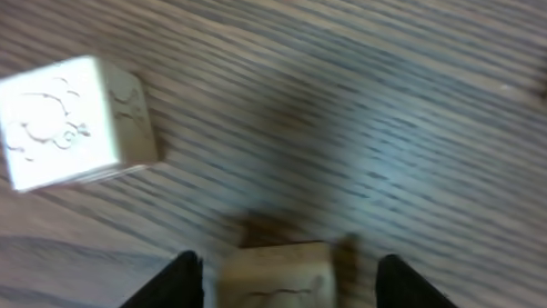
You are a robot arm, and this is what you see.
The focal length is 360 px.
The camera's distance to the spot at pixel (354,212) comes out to 12 cm.
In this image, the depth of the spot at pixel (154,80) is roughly 13 cm.
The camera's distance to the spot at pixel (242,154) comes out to 13 cm.
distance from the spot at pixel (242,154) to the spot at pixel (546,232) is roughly 11 cm
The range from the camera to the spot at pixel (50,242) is 13 cm.
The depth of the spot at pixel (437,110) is 12 cm.
